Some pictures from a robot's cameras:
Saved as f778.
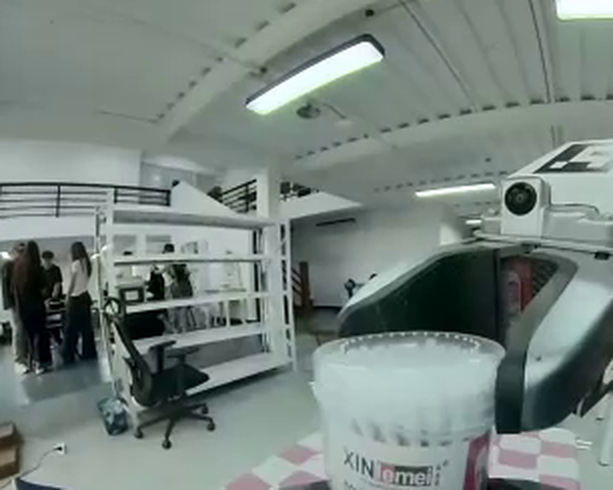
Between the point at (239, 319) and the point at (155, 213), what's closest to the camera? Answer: It's the point at (155, 213).
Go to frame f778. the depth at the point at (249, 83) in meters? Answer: It's 2.89 meters away.
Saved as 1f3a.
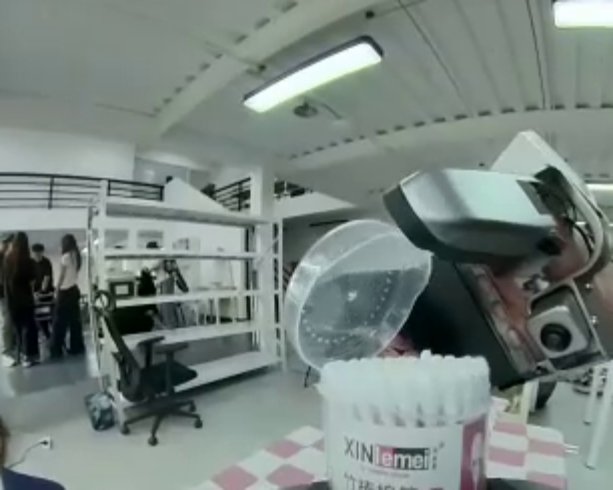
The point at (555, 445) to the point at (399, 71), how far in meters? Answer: Estimated: 2.91 meters.
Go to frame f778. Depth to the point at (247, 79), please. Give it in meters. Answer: It's 2.82 meters away.
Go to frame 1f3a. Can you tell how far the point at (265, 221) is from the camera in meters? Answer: It's about 4.11 meters away.
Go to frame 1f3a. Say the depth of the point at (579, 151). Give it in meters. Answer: Close to 2.96 meters.
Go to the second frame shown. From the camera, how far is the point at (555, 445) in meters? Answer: 0.41 meters, roughly.
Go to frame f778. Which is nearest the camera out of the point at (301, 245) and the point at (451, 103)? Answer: I'd say the point at (451, 103).
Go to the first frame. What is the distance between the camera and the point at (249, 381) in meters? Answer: About 3.48 meters.
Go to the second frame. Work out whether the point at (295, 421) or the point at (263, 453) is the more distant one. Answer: That's the point at (295, 421).
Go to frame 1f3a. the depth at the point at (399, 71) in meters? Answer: It's about 2.54 meters away.
